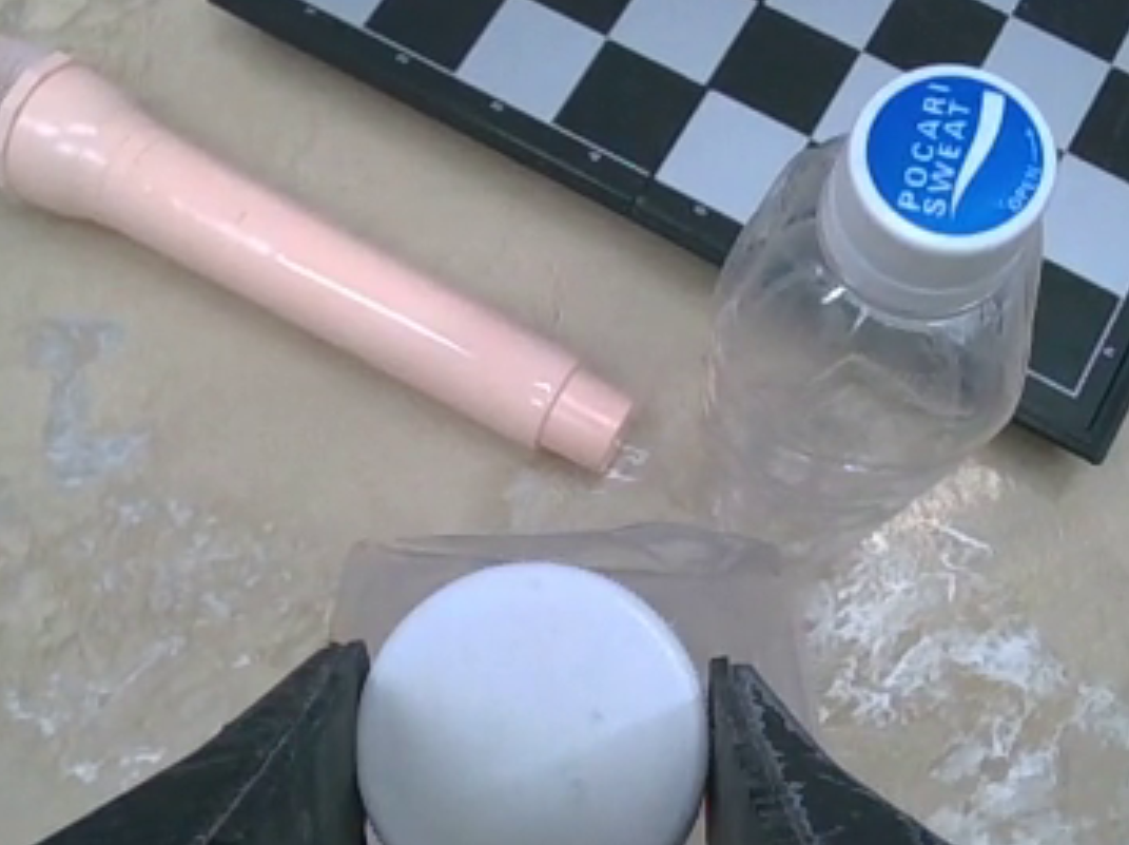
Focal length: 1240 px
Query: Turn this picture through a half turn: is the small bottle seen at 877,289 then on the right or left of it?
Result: Left.
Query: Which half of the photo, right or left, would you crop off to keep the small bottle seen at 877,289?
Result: Left.
